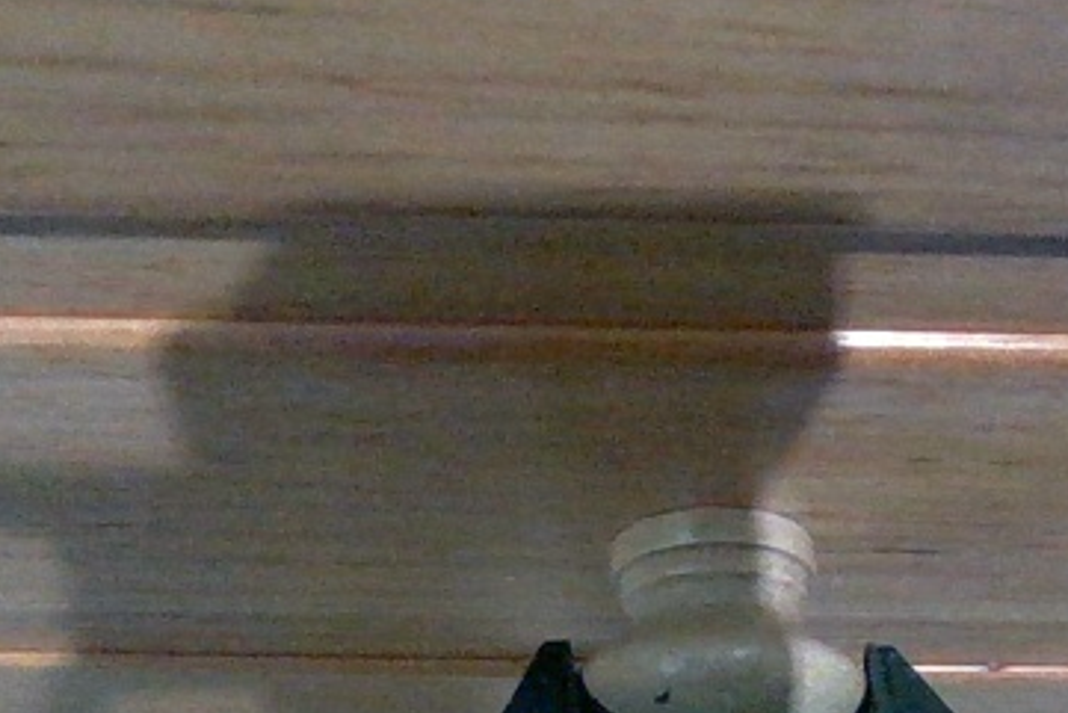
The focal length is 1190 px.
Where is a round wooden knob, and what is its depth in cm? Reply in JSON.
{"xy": [720, 616], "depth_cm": 9.1}
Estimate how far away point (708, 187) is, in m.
0.064
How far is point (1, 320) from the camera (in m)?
0.075
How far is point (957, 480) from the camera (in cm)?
9.1
